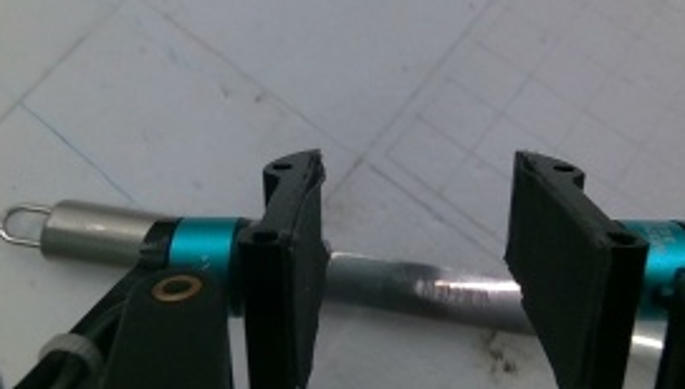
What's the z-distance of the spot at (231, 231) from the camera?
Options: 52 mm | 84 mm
84 mm

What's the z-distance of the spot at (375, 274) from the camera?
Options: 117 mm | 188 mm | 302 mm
188 mm

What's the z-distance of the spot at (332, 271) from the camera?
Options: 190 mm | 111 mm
190 mm

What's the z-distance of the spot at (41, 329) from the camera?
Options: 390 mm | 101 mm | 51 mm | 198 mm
198 mm

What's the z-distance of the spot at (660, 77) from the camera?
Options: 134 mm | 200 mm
200 mm

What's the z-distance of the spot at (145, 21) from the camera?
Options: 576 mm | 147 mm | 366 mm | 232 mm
232 mm

